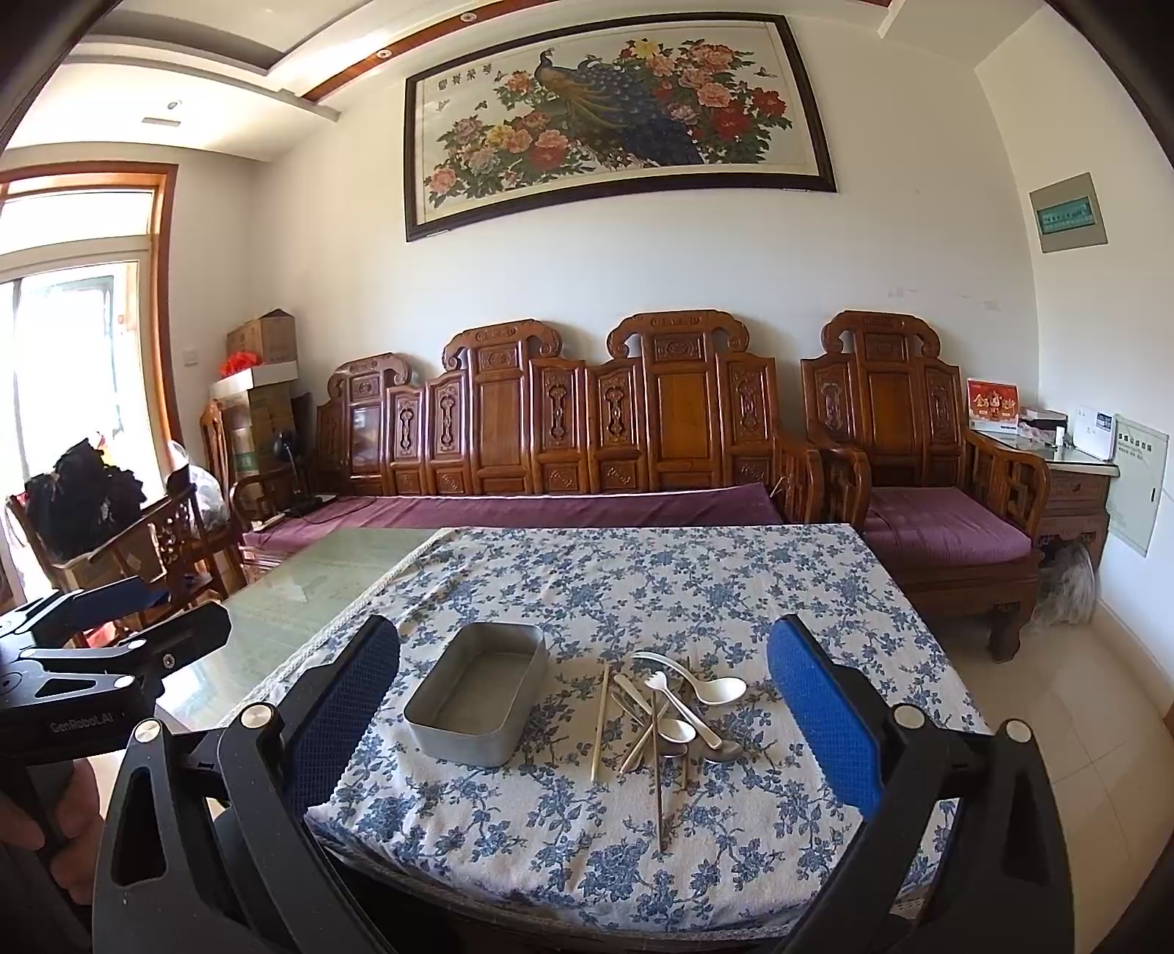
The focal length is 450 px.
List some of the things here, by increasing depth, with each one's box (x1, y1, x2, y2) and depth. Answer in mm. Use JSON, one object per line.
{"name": "blue floral tablecloth", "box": [248, 525, 985, 932], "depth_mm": 294}
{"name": "metal spoon", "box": [697, 740, 745, 764], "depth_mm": 401}
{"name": "metal spoon", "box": [613, 673, 697, 744], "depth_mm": 444}
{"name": "white spoon", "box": [632, 651, 748, 705], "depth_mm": 489}
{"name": "gray rectangular container", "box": [404, 622, 548, 768], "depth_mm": 512}
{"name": "carved wooden armchair", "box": [801, 311, 1049, 661], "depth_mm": 1051}
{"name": "carved wooden sofa", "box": [316, 310, 823, 522], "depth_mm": 1584}
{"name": "cardboard box", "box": [209, 362, 299, 401], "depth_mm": 1676}
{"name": "cardboard box", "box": [218, 383, 295, 477], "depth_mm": 1711}
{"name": "cardboard box", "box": [226, 309, 297, 364], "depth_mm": 1837}

